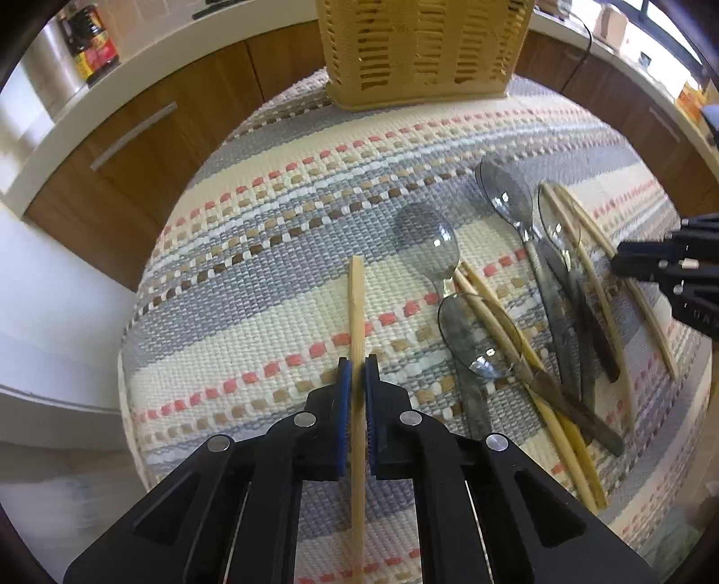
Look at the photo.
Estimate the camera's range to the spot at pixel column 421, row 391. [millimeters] About 126 mm from the camera.
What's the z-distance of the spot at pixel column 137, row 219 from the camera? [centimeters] Roughly 32.0 cm from the viewpoint.
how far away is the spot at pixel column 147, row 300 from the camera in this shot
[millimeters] About 149 mm from the camera.
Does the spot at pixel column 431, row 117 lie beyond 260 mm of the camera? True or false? false
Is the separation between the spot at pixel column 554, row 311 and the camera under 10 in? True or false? true
